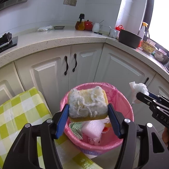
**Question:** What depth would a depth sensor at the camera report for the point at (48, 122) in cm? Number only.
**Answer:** 7.3

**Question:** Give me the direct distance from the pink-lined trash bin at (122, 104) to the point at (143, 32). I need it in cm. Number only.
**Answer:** 98.1

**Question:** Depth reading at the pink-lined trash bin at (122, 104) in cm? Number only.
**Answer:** 28.0

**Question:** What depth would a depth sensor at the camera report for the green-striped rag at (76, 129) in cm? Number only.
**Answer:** 22.9

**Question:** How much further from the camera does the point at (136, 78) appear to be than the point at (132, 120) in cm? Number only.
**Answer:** 27.7

